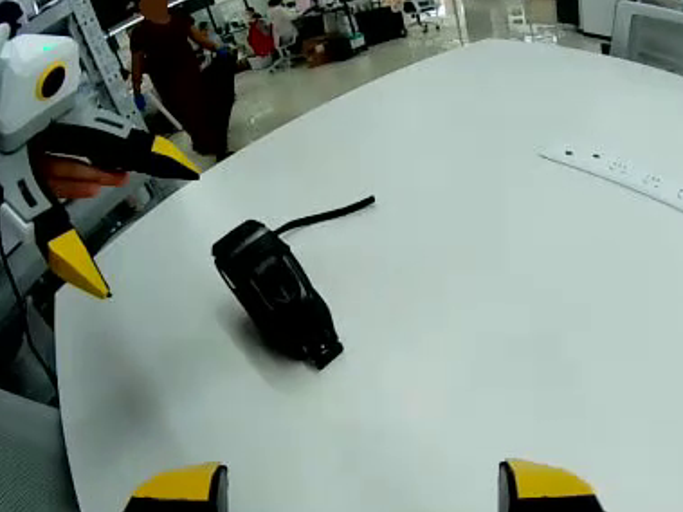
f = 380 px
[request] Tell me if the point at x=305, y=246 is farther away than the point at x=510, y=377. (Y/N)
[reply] Y
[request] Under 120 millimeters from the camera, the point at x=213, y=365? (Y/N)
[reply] N
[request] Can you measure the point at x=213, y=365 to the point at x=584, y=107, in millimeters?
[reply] 593 millimeters
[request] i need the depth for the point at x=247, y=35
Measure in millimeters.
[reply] 4828 millimeters
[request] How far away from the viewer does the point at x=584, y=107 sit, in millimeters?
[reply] 462 millimeters
